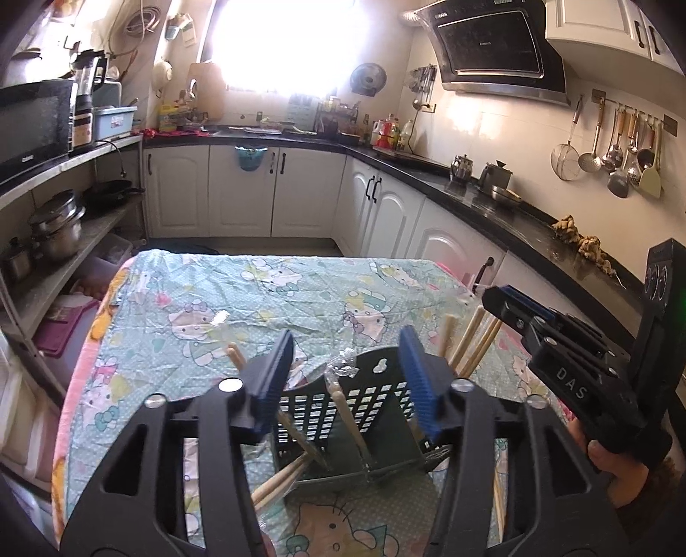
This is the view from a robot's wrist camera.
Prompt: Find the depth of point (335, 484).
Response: 162 mm

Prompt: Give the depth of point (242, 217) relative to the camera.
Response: 1536 mm

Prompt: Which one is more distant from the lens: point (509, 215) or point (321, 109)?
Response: point (321, 109)

